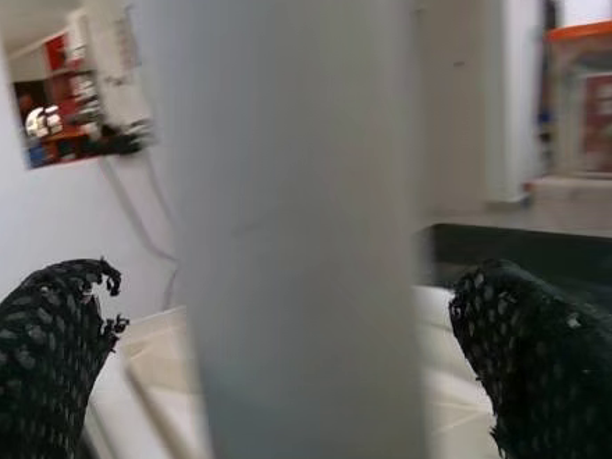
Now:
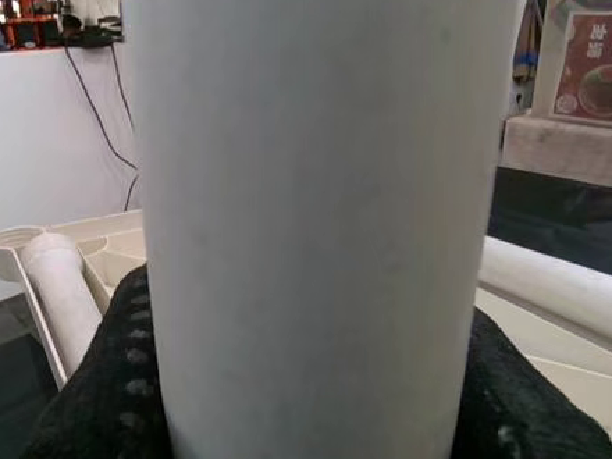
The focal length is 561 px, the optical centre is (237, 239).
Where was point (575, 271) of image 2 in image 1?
hidden
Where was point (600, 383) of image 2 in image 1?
out of view
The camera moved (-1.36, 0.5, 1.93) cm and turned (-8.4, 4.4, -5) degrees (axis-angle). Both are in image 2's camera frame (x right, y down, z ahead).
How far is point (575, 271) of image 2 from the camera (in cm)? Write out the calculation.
Match in image 1: hidden, so can't triangulate
Estimated depth ~ 34.1 cm
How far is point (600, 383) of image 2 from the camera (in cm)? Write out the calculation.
Match in image 1: out of view, so can't triangulate
Estimated depth ~ 29.3 cm
